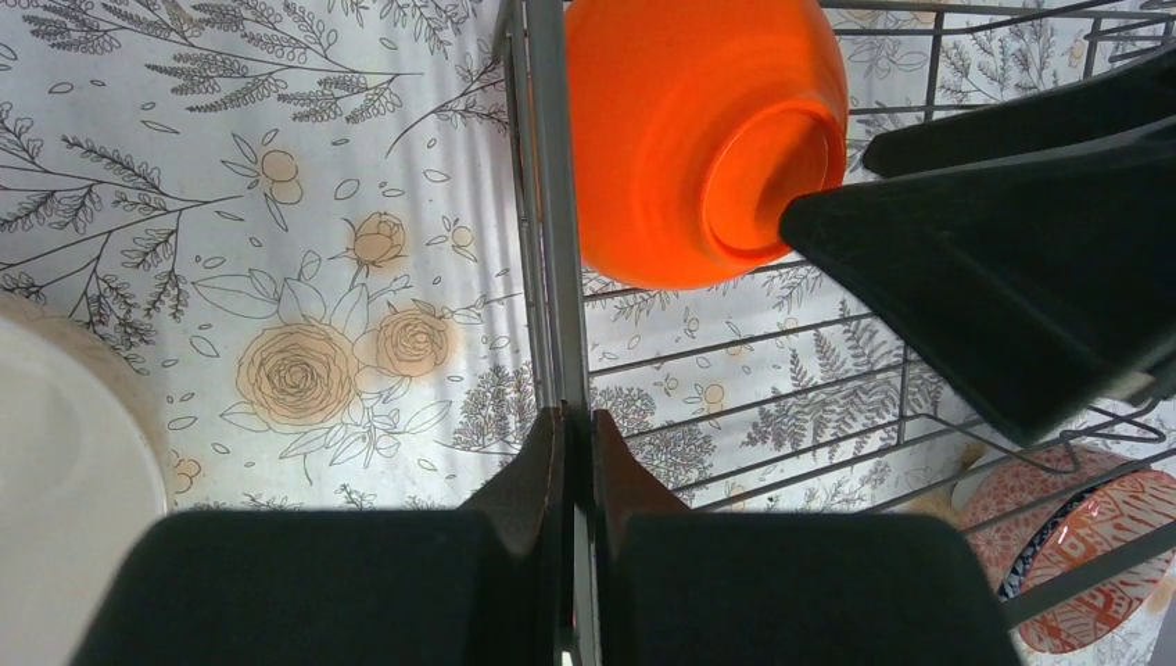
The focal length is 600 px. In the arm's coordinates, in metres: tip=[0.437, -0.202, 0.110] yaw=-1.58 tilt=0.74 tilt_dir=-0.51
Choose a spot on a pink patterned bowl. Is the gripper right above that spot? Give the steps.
Pink patterned bowl: pixel (1129, 507)
Spot straight below the gripper: (485, 334)
Error right in the image ≈ 0.335 m
Error up in the image ≈ -0.111 m
Image right, in the arm's axes = (cos(yaw), sin(yaw)) = (cos(-1.58), sin(-1.58)) = (-0.009, -1.000)
Image up, in the arm's axes = (-sin(yaw), cos(yaw)) = (1.000, -0.009)
Move = error right × image right + error up × image up = 0.335 × (-0.009, -1.000) + (-0.111) × (1.000, -0.009) = (-0.114, -0.334) m
Target = tip + move = (0.437, -0.202) + (-0.114, -0.334) = (0.323, -0.536) m
Length of the move = √((-0.114)² + (-0.334)²) = 0.353 m
Lined up (within 0.02 m)? 0.353 ≥ 0.02, so no
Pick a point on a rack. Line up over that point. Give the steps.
Rack: pixel (1125, 33)
Spot straight below the gripper: (485, 334)
Error right in the image ≈ 0.370 m
Error up in the image ≈ 0.143 m
Image right, in the arm's axes = (cos(yaw), sin(yaw)) = (cos(-1.58), sin(-1.58)) = (-0.009, -1.000)
Image up, in the arm's axes = (-sin(yaw), cos(yaw)) = (1.000, -0.009)
Move = error right × image right + error up × image up = 0.370 × (-0.009, -1.000) + 0.143 × (1.000, -0.009) = (0.140, -0.371) m
Target = tip + move = (0.437, -0.202) + (0.140, -0.371) = (0.577, -0.573) m
Length of the move = √(0.140² + (-0.371)²) = 0.397 m
Lined up to begin with (within 0.02 m)? 0.397 ≥ 0.02, so no
